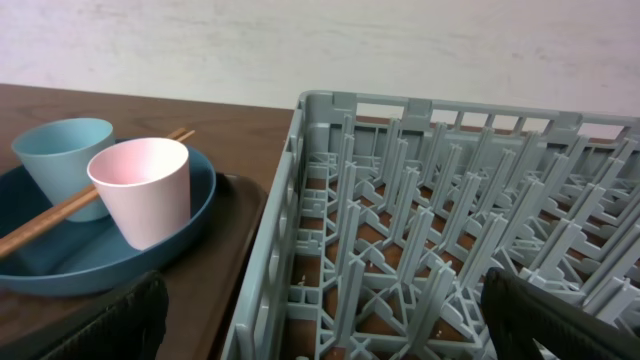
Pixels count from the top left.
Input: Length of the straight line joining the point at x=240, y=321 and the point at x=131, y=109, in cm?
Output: Estimated: 53.8 centimeters.
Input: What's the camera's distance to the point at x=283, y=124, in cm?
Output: Estimated at 55.0 centimeters.
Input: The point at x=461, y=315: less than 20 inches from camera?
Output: yep
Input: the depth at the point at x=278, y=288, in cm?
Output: Roughly 21.1 centimeters.
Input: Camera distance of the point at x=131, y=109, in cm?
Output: The camera is 56.0 centimeters from the point at x=131, y=109.
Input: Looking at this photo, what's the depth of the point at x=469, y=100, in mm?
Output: Roughly 568 millimeters from the viewpoint.
